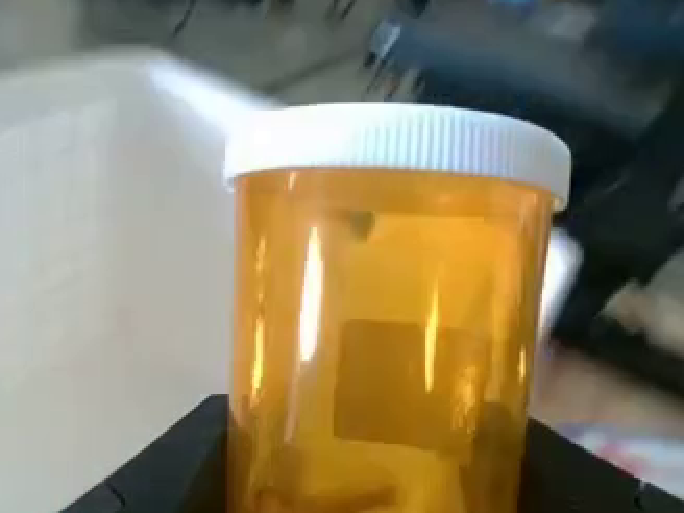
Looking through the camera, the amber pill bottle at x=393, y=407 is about 7.4 cm away.
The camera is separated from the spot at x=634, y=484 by 7.5 cm.
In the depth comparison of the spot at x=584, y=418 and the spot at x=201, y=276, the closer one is the spot at x=201, y=276.
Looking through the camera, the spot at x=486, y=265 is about 7.7 cm away.
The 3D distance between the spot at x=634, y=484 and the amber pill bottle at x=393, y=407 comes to 2.8 cm.
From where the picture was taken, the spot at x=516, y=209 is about 7.9 cm away.
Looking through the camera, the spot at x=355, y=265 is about 7.5 cm away.
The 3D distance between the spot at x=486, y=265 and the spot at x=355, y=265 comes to 1.5 cm.
